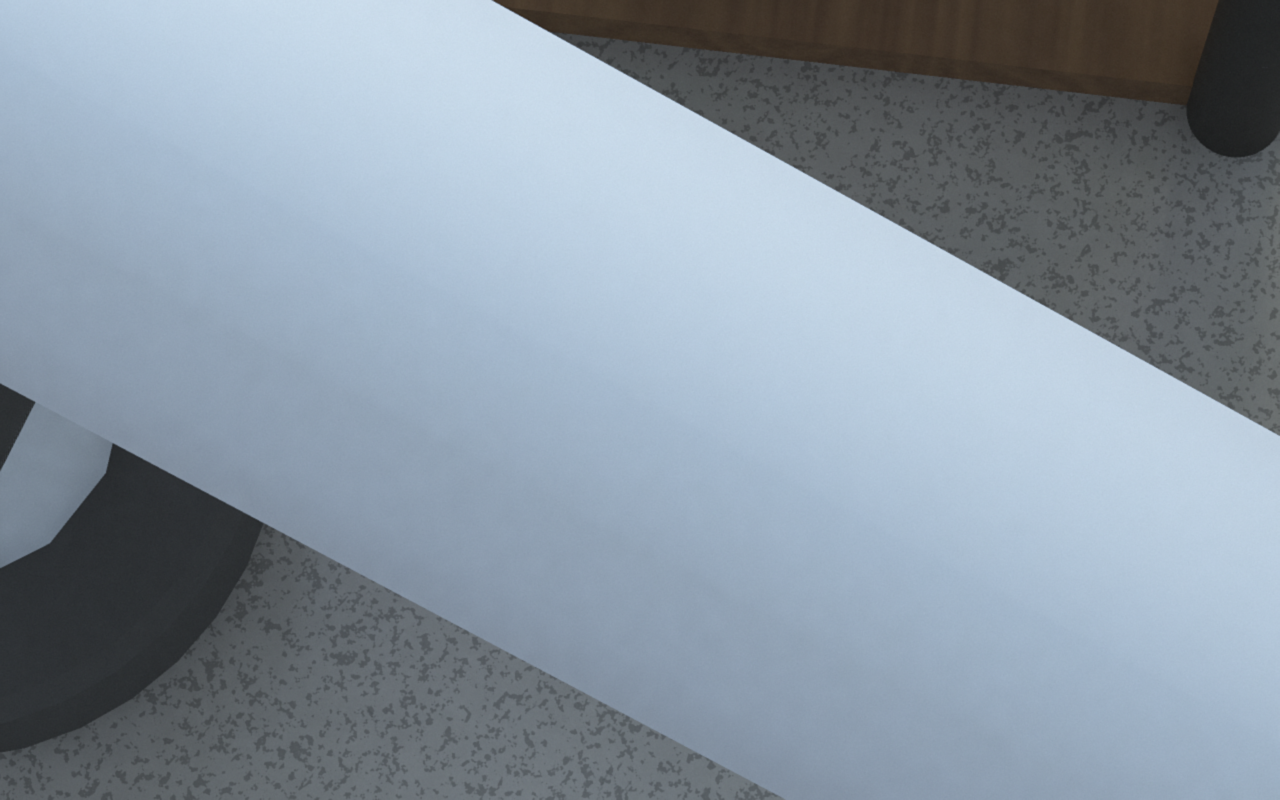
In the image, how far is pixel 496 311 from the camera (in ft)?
2.003

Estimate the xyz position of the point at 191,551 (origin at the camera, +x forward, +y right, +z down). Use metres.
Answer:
(0.917, -0.089, 0.030)

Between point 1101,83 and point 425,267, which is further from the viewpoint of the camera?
point 1101,83

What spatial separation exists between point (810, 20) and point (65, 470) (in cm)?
18.8

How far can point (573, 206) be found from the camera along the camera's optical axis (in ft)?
2.020

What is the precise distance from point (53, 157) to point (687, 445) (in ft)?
0.300

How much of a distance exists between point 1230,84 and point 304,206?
1.199 ft

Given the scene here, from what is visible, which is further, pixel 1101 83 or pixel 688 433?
pixel 1101 83

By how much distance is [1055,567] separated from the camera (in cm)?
62.4

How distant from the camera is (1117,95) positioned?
0.974m

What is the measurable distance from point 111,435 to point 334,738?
0.316m

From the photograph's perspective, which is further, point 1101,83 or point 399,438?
point 1101,83

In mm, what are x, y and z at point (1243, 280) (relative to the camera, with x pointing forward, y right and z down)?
(965, 125, -25)

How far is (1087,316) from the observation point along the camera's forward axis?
963 millimetres

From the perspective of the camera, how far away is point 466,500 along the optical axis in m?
0.619

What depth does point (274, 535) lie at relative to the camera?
953mm

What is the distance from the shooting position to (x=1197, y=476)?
25.06 inches

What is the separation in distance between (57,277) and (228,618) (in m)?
0.344

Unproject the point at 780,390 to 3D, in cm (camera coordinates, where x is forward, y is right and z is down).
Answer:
(61.8, 1.9, -0.1)

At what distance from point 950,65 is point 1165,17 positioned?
46 mm

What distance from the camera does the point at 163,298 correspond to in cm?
60.9
